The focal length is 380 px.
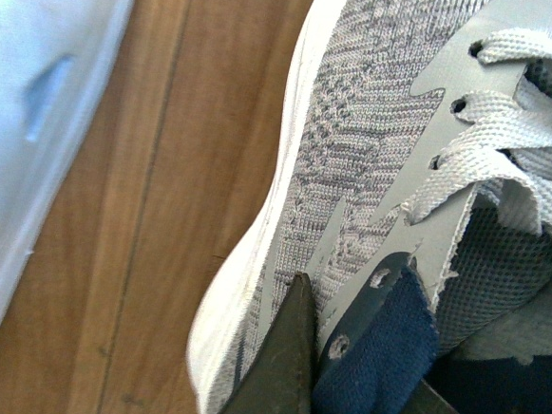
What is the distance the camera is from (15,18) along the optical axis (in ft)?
0.350

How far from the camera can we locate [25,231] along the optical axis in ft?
0.507

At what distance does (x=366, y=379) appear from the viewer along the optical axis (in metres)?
0.062

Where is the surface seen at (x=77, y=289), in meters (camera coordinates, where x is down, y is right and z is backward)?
(0.039, -0.094, -0.179)

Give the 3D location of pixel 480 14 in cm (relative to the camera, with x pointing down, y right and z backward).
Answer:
(-4.3, 4.6, -8.4)

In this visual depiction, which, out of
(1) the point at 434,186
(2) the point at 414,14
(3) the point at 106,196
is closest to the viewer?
(1) the point at 434,186

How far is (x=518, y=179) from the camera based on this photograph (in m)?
0.064

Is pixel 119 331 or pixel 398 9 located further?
pixel 119 331

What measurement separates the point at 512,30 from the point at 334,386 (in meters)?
0.078

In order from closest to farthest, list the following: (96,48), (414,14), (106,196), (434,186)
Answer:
(434,186)
(414,14)
(96,48)
(106,196)

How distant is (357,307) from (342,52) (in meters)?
0.077

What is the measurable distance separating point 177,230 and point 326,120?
0.309ft

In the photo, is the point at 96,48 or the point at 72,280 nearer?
the point at 96,48

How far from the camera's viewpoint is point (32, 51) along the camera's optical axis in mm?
113

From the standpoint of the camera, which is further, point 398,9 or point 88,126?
point 88,126

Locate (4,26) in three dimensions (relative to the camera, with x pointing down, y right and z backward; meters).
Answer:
(-0.051, -0.076, -0.105)

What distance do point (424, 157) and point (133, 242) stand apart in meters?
0.138

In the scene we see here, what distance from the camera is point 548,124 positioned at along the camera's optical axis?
0.070 meters

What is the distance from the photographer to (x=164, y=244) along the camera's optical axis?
6.88 inches

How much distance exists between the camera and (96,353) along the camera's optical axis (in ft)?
0.624

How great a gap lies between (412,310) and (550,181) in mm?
36

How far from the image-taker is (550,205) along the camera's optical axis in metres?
0.067

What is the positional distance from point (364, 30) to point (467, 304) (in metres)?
0.077
